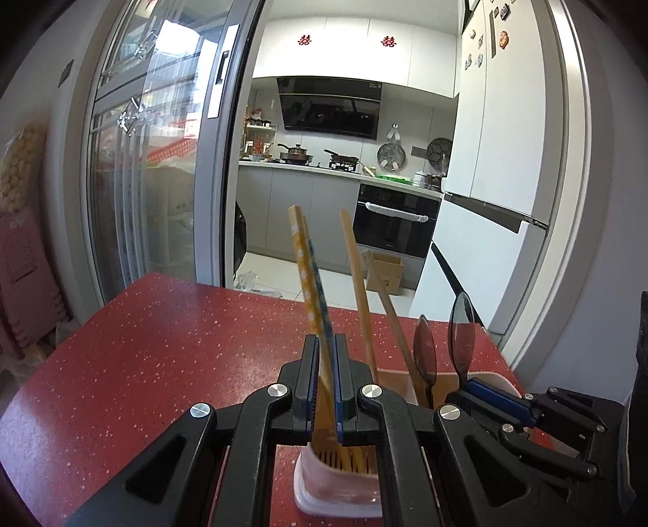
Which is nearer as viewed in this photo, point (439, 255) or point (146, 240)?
point (146, 240)

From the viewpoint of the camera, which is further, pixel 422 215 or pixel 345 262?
pixel 345 262

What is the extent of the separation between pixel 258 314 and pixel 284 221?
1609 millimetres

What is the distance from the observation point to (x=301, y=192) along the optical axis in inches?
71.11

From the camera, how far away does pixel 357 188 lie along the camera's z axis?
5.612 ft

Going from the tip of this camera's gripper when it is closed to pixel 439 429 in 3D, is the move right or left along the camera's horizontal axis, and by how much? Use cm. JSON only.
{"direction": "right", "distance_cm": 3.4}

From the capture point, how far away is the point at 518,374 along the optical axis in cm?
35.4

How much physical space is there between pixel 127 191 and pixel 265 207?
57.57 inches

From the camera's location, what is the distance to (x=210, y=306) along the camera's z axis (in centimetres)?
40.8

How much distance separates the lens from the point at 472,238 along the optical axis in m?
0.71

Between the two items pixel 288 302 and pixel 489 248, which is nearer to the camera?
pixel 288 302

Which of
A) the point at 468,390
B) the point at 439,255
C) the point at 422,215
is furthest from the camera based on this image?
the point at 422,215

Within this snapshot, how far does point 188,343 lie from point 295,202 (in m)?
1.67

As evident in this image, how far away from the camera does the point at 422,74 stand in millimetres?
1321

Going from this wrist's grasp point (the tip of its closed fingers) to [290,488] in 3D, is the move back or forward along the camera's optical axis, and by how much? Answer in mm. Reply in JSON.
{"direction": "forward", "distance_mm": 35}

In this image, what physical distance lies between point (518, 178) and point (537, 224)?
131 mm

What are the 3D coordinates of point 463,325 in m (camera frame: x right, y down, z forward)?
(0.078, 0.027, 0.126)

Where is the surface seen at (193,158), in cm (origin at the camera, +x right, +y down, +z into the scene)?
(-33.3, -29.6, 50.7)

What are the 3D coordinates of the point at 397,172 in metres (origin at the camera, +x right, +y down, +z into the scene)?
(0.633, -0.939, 2.035)

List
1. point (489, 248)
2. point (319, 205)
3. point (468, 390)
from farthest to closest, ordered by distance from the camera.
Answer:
point (319, 205), point (489, 248), point (468, 390)

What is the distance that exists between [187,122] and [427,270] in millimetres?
1230

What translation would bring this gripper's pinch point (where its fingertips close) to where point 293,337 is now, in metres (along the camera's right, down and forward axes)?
(-0.052, 0.058, 0.244)

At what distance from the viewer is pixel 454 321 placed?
12.8 centimetres

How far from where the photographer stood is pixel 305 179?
1.76m

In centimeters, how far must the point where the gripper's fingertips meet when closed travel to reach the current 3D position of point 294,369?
3.9

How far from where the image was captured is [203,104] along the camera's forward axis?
366 millimetres

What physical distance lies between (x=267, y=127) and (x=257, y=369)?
2.35 m
